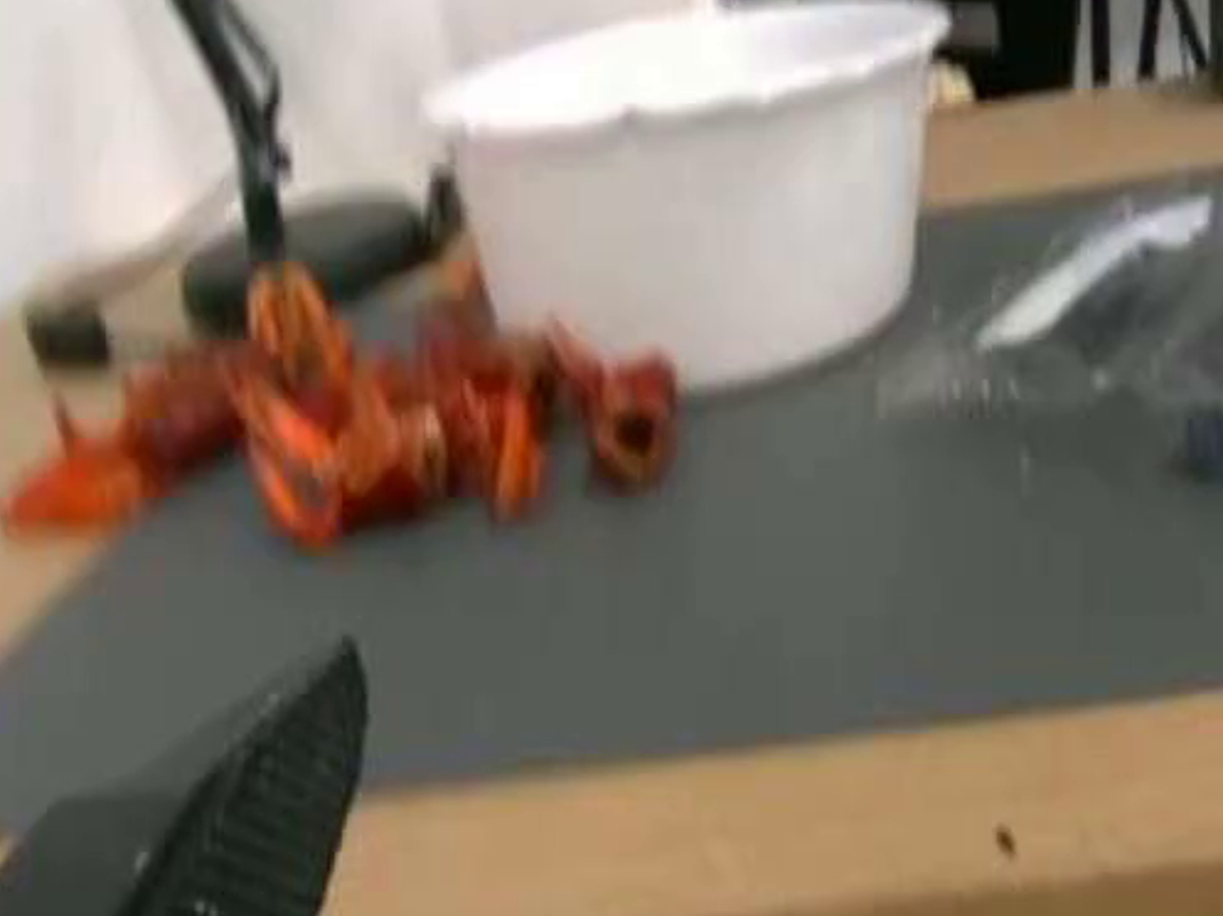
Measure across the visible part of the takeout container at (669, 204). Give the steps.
True size ≈ 18.1 cm
Opposite edges: (474, 230), (918, 172)
Apparent size = √((918 - 474)² + (230 - 172)²) = 448 px
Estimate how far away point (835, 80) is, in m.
0.44
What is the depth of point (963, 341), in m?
0.46
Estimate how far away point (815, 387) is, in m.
0.47
